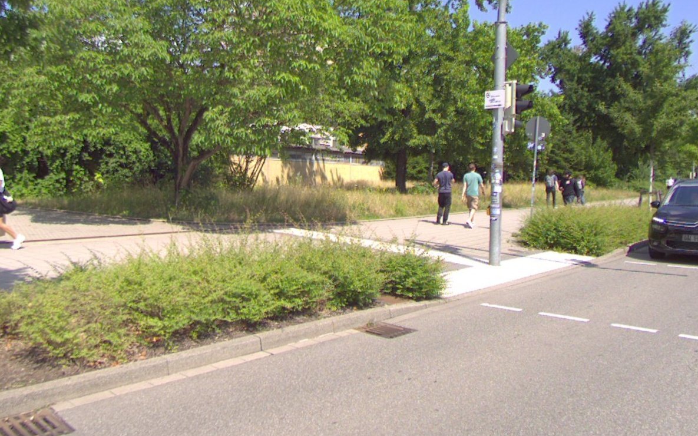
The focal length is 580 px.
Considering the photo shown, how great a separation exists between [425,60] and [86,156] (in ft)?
48.4

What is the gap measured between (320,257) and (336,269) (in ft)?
1.10

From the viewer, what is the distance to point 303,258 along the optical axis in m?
7.21

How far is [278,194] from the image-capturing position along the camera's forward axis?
1943 cm

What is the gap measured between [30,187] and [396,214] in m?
12.3

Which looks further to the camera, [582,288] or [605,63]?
[605,63]

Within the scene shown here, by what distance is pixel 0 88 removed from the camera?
1367cm

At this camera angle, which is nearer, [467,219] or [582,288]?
[582,288]

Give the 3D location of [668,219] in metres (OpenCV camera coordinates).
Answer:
(6.11, 0.00, 12.54)

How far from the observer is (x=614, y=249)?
44.9ft

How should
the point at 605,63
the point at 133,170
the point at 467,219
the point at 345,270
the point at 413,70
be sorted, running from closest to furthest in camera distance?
the point at 345,270, the point at 467,219, the point at 133,170, the point at 413,70, the point at 605,63

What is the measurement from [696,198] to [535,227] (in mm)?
3512

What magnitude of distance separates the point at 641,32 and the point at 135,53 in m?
63.4

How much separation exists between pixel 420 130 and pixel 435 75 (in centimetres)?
246

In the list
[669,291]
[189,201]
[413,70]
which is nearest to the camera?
[669,291]

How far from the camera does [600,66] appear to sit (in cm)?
6170

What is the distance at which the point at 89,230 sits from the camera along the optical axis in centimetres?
1196

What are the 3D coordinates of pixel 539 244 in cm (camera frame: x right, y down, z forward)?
(411, 54, 1375)

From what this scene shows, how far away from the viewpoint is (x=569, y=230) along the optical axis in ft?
44.3

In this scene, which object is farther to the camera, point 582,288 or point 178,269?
point 582,288

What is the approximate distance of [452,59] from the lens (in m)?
25.7

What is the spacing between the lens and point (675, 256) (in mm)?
12959

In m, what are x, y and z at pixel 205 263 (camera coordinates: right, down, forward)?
(-1.56, 0.47, 6.23)
